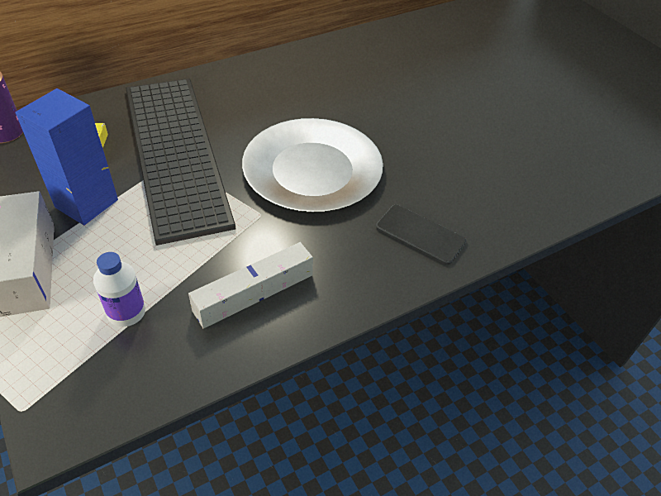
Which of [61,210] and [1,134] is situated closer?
[61,210]

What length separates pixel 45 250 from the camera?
919 mm

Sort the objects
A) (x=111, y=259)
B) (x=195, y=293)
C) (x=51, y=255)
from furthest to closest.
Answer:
(x=51, y=255) > (x=195, y=293) > (x=111, y=259)

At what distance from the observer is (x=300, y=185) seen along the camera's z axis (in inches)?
42.55

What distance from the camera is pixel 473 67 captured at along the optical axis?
1365mm

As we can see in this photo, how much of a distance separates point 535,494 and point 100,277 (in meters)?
1.379

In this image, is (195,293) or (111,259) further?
(195,293)

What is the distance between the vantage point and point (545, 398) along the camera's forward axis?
1870mm

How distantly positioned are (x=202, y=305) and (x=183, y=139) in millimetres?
409

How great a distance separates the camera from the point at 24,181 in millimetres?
1063

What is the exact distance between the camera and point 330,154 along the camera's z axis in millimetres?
1141

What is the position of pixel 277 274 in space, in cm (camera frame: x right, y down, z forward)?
(-7.8, 3.8, 89.5)

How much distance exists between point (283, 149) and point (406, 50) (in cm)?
45.4

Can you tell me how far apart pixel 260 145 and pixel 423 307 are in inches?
17.30

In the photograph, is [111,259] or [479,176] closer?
[111,259]

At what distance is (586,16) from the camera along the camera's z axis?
1.540m

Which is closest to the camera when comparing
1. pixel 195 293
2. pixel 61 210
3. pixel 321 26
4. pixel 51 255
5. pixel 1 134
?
pixel 195 293

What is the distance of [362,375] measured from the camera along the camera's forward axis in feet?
6.212

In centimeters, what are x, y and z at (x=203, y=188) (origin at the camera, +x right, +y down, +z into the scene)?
(-21.7, -10.1, 104.5)

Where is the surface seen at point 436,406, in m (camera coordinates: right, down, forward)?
(0.319, 0.475, 1.836)

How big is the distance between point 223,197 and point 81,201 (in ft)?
0.736

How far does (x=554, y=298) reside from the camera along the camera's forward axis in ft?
6.954

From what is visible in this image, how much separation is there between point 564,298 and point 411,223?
4.106 feet
